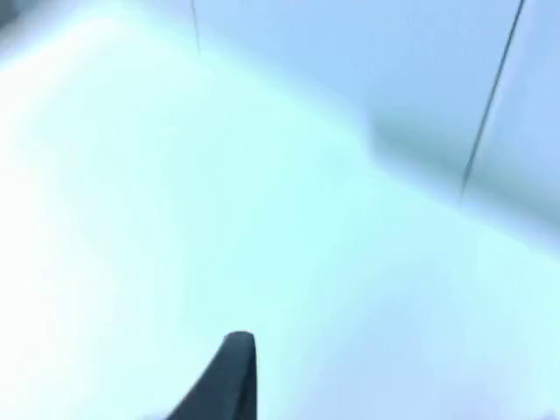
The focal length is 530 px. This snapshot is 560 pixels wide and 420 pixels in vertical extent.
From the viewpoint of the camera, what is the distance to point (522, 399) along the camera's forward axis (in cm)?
44.3

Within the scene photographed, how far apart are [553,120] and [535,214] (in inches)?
4.72

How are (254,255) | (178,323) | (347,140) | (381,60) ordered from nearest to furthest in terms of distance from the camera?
(178,323) < (254,255) < (381,60) < (347,140)

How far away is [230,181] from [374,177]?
0.514 ft

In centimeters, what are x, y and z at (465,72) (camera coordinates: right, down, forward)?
(17.8, -14.7, 51.6)

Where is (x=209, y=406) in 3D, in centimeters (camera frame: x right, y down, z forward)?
(-1.1, 2.8, 8.2)

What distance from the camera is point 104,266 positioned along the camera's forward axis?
0.522 metres

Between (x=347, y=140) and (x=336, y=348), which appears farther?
(x=347, y=140)

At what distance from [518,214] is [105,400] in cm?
43.1

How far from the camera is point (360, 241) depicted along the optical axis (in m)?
0.534

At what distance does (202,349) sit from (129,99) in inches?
13.53

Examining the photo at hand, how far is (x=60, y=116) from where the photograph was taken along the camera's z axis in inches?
25.27

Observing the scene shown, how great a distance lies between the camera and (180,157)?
60.2cm

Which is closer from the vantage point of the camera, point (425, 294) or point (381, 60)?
point (425, 294)

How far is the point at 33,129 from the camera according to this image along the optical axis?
24.86 inches

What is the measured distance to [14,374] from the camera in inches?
18.13

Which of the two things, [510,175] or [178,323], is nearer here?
[178,323]

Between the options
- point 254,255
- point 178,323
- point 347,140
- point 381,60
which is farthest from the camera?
point 347,140

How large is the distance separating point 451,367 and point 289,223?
205 millimetres

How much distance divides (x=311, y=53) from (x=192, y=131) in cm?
16.3

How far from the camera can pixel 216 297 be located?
50.0 centimetres

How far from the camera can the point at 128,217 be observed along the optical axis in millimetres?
555

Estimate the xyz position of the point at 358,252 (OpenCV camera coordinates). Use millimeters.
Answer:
(78, 27, 527)
